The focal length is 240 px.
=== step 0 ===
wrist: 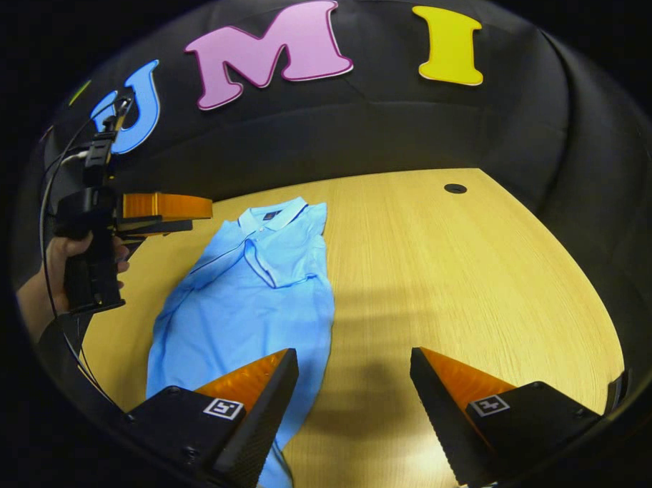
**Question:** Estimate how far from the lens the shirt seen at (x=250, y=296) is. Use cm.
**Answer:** 32.1cm

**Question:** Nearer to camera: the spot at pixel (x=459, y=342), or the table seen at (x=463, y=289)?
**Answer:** the spot at pixel (x=459, y=342)

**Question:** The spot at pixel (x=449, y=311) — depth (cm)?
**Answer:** 22.3cm

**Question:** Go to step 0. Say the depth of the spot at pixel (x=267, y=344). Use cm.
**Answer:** 24.7cm

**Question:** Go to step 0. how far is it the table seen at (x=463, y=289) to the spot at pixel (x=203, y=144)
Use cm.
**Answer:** 66.2cm

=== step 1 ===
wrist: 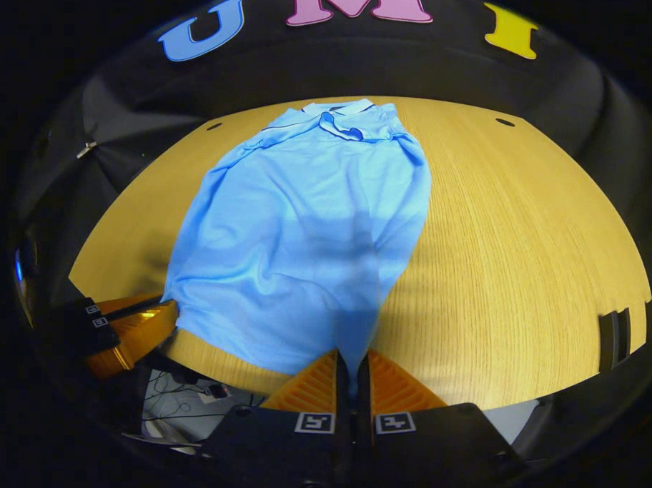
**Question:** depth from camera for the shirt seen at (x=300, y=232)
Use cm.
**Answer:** 21.0cm

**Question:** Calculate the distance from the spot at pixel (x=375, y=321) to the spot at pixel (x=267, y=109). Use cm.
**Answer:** 72.7cm

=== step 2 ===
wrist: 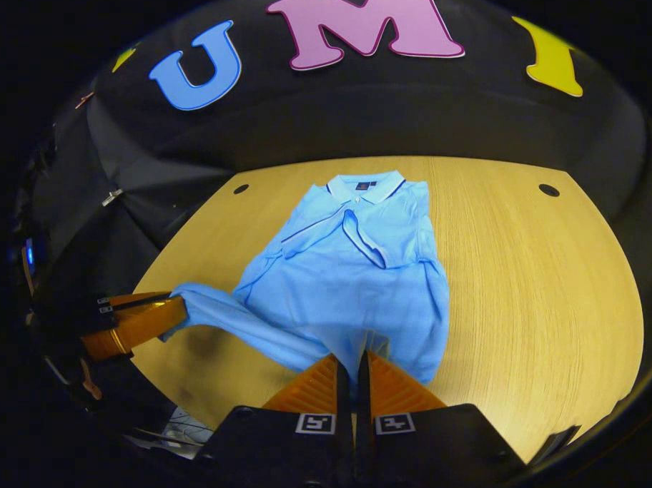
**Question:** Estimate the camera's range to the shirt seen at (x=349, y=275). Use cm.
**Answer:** 31.6cm

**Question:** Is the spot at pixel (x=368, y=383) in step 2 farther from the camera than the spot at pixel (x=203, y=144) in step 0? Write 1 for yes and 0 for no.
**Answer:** 0

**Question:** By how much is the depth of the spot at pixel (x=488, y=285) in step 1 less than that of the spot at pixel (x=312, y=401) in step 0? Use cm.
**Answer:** 3.3cm

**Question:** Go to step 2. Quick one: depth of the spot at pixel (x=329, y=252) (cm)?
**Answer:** 36.3cm

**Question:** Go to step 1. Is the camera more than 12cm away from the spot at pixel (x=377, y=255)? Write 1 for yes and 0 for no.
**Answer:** 1

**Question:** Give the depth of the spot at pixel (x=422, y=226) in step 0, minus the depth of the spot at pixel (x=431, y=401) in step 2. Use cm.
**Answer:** 29.3cm

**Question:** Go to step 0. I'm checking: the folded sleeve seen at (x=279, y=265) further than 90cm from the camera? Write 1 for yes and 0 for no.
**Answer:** 0

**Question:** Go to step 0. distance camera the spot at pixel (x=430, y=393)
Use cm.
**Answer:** 8.4cm

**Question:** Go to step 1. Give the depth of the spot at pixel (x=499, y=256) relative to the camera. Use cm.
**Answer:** 15.6cm

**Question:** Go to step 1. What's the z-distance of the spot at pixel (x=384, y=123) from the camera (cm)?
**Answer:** 35.0cm

